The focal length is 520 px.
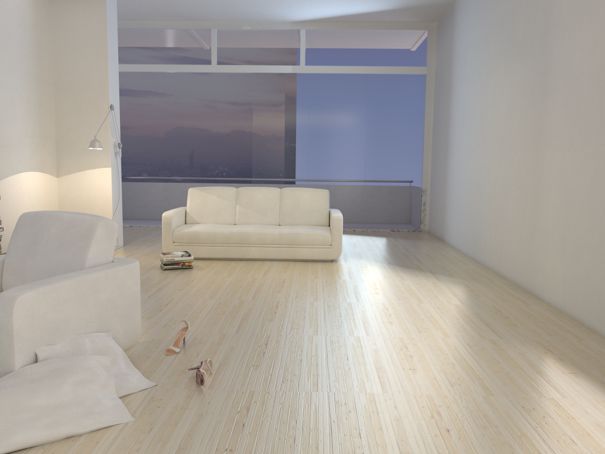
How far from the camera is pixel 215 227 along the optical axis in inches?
251

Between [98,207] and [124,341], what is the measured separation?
4318 mm

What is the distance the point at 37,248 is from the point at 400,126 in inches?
284

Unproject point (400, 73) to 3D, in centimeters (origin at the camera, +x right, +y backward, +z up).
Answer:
(169, -903, 265)

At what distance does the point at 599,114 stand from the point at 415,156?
18.1ft

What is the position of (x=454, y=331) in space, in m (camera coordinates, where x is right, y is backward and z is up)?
(1.07, -3.68, -0.73)

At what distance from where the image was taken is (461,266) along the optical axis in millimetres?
6127

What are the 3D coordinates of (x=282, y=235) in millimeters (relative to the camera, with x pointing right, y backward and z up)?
(-242, -6232, -102)

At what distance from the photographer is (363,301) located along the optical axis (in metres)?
4.48

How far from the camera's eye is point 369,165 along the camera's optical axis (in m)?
9.25

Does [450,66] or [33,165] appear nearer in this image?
[33,165]

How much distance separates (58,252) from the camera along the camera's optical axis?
9.57 ft

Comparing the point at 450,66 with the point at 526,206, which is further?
the point at 450,66

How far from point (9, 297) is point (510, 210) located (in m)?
4.63

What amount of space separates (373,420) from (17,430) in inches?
58.5

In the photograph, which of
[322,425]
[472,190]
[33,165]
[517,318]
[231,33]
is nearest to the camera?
[322,425]

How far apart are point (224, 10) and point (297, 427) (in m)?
7.54

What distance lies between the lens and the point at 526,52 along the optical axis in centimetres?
503

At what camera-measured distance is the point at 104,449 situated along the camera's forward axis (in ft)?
6.89

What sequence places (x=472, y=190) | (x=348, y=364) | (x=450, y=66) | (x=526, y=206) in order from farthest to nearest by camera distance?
(x=450, y=66), (x=472, y=190), (x=526, y=206), (x=348, y=364)

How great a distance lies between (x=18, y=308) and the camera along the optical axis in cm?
228

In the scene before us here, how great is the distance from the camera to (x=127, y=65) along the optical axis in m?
9.14

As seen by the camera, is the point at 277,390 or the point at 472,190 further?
the point at 472,190
